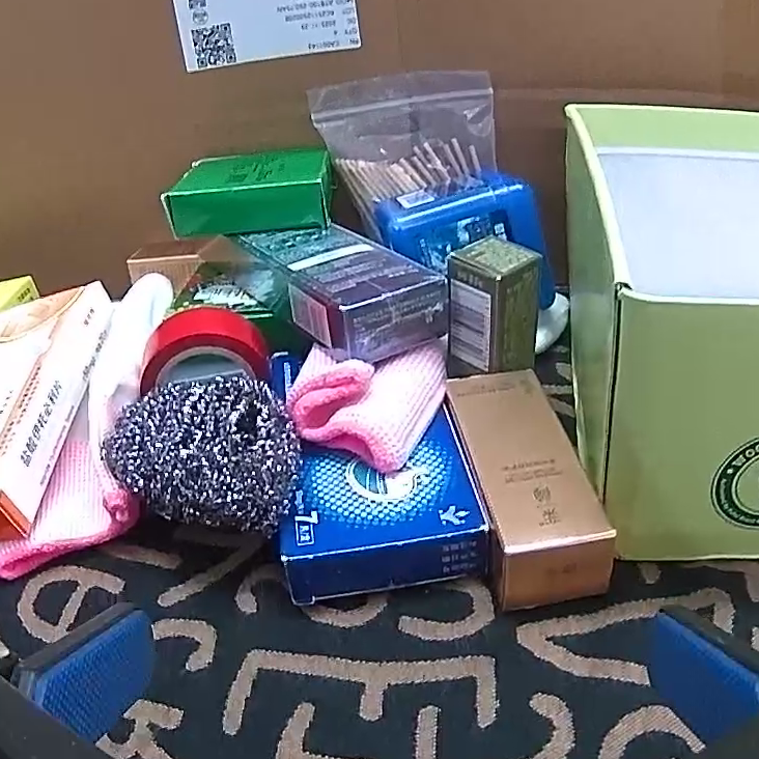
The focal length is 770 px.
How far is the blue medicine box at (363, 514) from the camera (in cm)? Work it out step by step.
Actual size ≈ 5.6 cm
Edge pixels: (279, 535), (475, 488)
Size in pixels = √((475 − 279)² + (535 − 488)²) = 202 px
Distance = focal length × actual size / size in pixels = 770 × 5.6 / 202 = 21.3 cm
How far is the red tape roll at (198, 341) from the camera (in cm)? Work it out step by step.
Actual size ≈ 4.1 cm
Edge pixels: (145, 353), (263, 339)
Size in pixels = √((263 − 145)² + (353 − 339)²) = 119 px
Distance = focal length × actual size / size in pixels = 770 × 4.1 / 119 = 26.5 cm
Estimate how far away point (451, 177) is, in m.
0.327
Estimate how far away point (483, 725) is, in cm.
17.7
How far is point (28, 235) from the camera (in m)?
0.367
